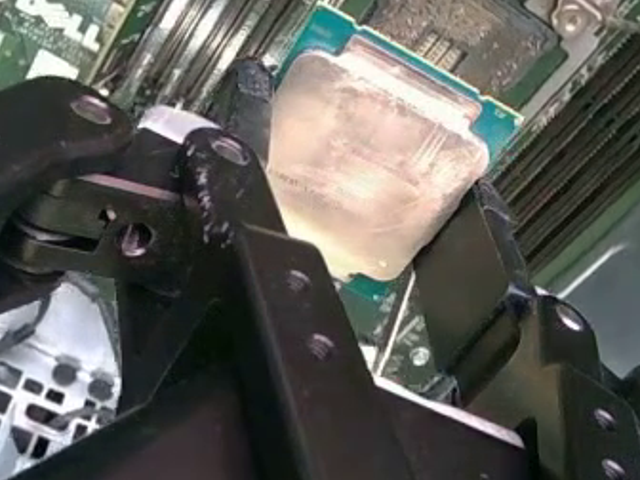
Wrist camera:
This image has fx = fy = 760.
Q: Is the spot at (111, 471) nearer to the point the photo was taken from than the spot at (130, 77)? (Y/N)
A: Y
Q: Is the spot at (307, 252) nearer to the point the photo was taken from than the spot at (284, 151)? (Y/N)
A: Y
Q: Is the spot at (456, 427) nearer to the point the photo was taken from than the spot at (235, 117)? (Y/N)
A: Y
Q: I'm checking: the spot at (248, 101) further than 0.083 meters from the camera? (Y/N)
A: Y
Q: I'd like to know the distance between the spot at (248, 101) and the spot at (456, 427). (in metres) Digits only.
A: 0.068
